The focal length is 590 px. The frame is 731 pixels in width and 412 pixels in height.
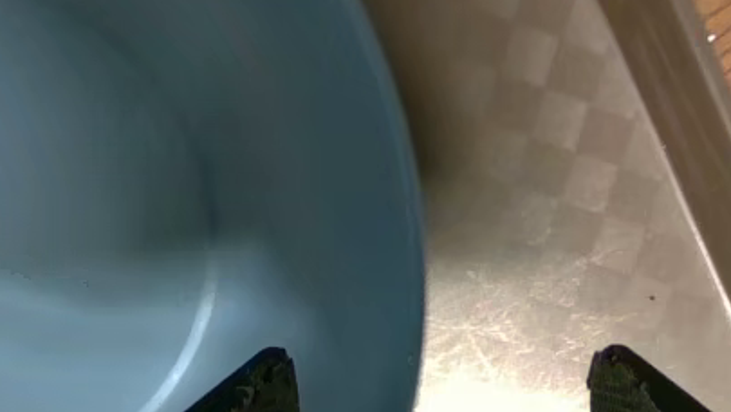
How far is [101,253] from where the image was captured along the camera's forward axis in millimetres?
143

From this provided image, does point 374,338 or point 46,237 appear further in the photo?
point 46,237

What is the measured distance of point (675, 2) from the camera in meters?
0.134

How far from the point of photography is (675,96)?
0.141 metres

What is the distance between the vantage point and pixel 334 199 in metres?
0.110

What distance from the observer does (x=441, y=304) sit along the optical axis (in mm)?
147

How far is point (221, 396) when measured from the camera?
0.266ft

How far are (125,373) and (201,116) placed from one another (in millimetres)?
63

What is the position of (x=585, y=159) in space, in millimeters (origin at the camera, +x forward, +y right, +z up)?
(143, 56, 12)

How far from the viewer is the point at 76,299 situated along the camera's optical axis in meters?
0.144

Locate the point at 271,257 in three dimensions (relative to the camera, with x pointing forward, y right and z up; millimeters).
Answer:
(131, -20, -11)

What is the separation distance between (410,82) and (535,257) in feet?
0.177

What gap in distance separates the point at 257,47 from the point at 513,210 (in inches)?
2.85

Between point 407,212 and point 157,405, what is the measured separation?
8.9 cm

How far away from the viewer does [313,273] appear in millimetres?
120

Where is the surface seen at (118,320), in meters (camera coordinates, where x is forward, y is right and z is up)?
(0.145, -0.056, -0.026)

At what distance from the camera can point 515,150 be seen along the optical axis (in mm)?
143

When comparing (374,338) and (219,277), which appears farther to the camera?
(219,277)

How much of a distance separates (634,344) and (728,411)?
0.035 m

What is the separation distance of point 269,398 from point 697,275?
117 millimetres

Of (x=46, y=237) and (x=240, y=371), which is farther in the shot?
(x=46, y=237)
